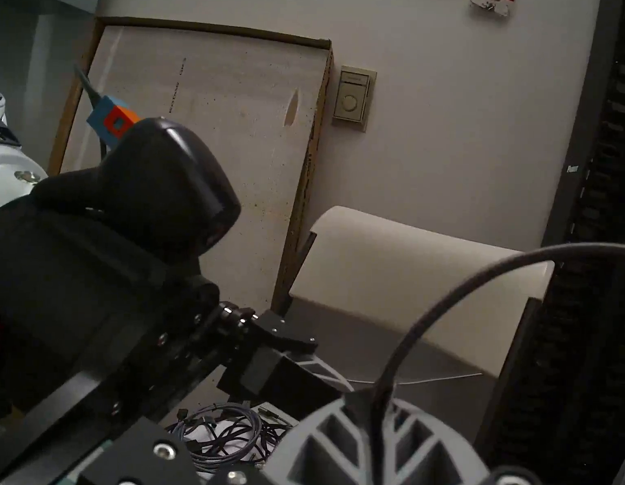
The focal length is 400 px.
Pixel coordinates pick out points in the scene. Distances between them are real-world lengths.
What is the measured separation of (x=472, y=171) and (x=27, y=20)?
4.042ft

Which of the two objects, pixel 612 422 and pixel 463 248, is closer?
pixel 463 248

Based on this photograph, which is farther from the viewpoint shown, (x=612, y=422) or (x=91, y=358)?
(x=612, y=422)

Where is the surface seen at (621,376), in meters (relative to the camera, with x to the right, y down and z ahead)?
(0.727, 0.306, 0.777)

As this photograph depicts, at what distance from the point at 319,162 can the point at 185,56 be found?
0.398 metres

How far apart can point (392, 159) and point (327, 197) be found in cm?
18.6

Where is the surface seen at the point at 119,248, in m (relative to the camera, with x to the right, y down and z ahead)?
(-0.059, 0.001, 0.125)

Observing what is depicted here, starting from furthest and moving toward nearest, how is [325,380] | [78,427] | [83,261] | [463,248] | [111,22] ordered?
1. [111,22]
2. [463,248]
3. [325,380]
4. [83,261]
5. [78,427]

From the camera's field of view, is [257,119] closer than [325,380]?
No

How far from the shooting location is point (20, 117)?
3.571 ft

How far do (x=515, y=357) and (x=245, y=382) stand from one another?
50.6 centimetres

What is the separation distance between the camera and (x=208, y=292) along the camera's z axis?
0.495ft

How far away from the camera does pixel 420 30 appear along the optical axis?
93.0 cm

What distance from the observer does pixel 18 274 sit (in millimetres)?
113

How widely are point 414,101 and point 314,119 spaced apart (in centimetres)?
25.0

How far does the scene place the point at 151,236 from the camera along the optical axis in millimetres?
124

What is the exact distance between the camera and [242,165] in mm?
933

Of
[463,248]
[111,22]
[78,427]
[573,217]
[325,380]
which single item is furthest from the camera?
[111,22]

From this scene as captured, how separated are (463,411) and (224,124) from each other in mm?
957

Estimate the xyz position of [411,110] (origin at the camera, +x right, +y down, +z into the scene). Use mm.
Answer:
(234, -325, 958)

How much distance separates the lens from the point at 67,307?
0.111 m

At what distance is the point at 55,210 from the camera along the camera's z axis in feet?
0.418

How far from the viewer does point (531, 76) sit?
886 mm
